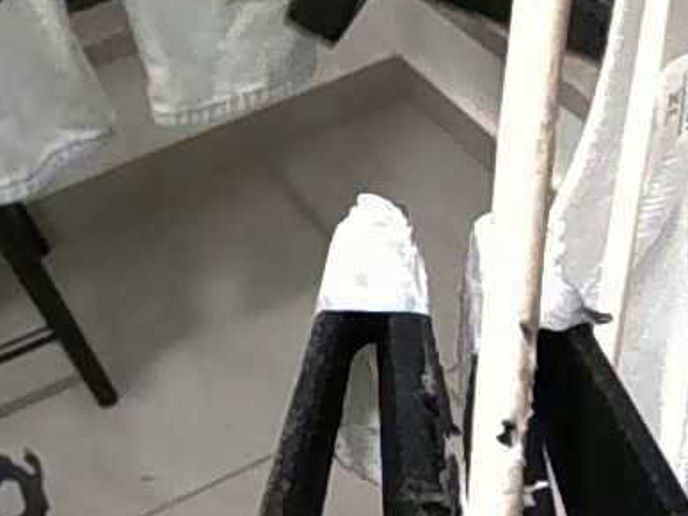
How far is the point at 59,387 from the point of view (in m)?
1.49

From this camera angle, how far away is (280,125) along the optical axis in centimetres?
184.2

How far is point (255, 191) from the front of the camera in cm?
175.8

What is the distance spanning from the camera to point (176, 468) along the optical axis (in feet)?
4.39

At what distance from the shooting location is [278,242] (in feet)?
5.40

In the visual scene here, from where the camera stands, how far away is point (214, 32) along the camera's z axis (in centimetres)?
103.2

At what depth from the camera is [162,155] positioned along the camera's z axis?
1.82m

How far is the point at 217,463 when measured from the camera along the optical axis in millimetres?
1336

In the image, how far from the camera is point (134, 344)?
60.23 inches
